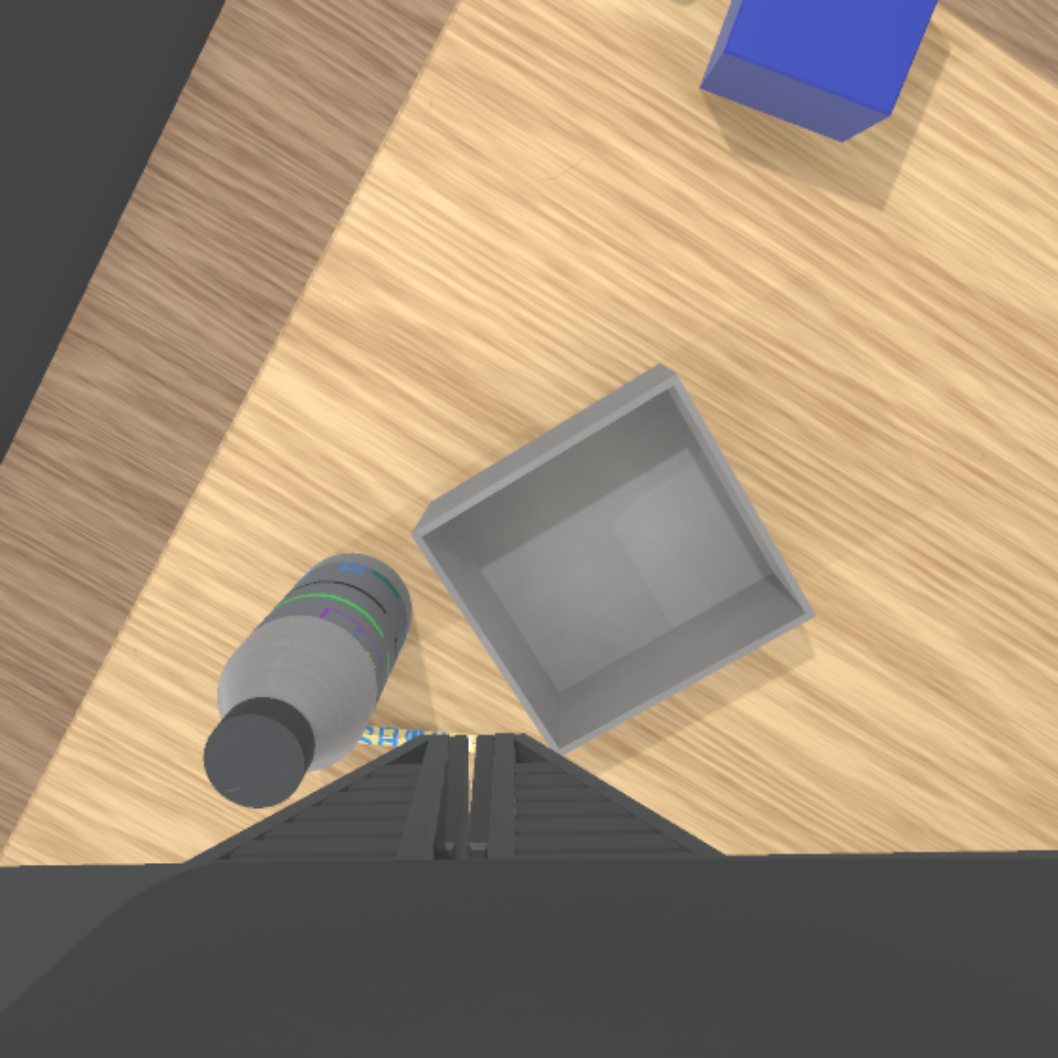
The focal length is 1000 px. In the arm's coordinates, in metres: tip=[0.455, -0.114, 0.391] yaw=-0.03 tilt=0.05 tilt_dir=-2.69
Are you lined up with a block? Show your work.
Block: at (819, 59)
Where the gripper would land: (534, 437)
Error right in the image ~ 0.095 m
Error up in the image ~ 0.132 m
Image right, in the arm's axes = (cos(yaw), sin(yaw)) = (cos(-0.03), sin(-0.03)) = (1.000, -0.030)
Image up, in the arm's axes = (-sin(yaw), cos(yaw)) = (0.030, 1.000)
Move = error right * image right + error up * image up = 0.095 * (1.000, -0.030) + 0.132 * (0.030, 1.000) = (0.099, 0.129) m
Goal = tip + move = (0.455, -0.114) + (0.099, 0.129) = (0.554, 0.015) m
Distance to move = sqrt(0.099**2 + 0.129**2) = 0.163 m
Lined up (within 0.02 m)? 0.163 >= 0.02, so no
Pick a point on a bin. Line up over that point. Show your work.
Bin: at (611, 562)
Where the gripper would land: (534, 437)
Error right in the image ~ 0.033 m
Error up in the image ~ -0.053 m
Image right, in the arm's axes = (cos(yaw), sin(yaw)) = (cos(-0.03), sin(-0.03)) = (1.000, -0.030)
Image up, in the arm's axes = (-sin(yaw), cos(yaw)) = (0.030, 1.000)
Move = error right * image right + error up * image up = 0.033 * (1.000, -0.030) + (-0.053) * (0.030, 1.000) = (0.031, -0.054) m
Goal = tip + move = (0.455, -0.114) + (0.031, -0.054) = (0.486, -0.168) m
Distance to move = sqrt(0.031**2 + (-0.054)**2) = 0.062 m
Lined up before moving (within 0.02 m)? 0.062 >= 0.02, so no
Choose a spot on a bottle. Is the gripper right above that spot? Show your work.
Bottle: at (307, 679)
Where the gripper would land: (534, 437)
Error right in the image ~ -0.069 m
Error up in the image ~ -0.060 m
Image right, in the arm's axes = (cos(yaw), sin(yaw)) = (cos(-0.03), sin(-0.03)) = (1.000, -0.030)
Image up, in the arm's axes = (-sin(yaw), cos(yaw)) = (0.030, 1.000)
Move = error right * image right + error up * image up = -0.069 * (1.000, -0.030) + (-0.060) * (0.030, 1.000) = (-0.071, -0.058) m
Goal = tip + move = (0.455, -0.114) + (-0.071, -0.058) = (0.384, -0.172) m
Distance to move = sqrt((-0.071)**2 + (-0.058)**2) = 0.092 m
Lined up (within 0.02 m)? 0.092 >= 0.02, so no
